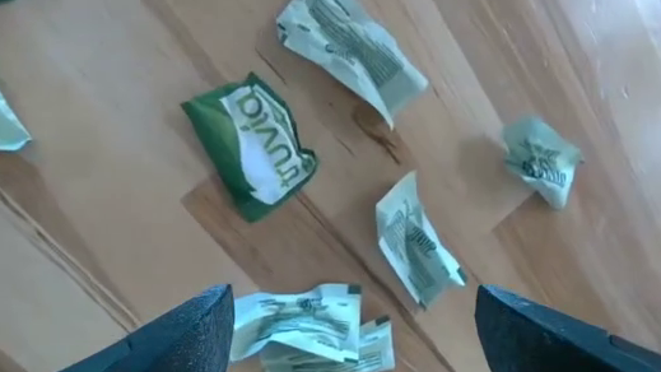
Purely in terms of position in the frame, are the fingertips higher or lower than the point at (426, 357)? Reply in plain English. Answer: In the frame, the fingertips appear higher than the point at (426, 357).
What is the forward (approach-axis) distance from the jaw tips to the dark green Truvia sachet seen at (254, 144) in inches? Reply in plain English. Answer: About 2.5 inches along the axis.
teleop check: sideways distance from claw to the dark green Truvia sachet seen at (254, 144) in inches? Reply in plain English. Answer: Estimate: 1.4 inches left.
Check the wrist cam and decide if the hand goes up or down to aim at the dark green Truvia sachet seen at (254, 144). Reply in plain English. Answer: Camera frame says up.
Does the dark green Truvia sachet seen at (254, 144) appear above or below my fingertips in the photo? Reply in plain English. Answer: The dark green Truvia sachet seen at (254, 144) appears above the fingertips in the photo.
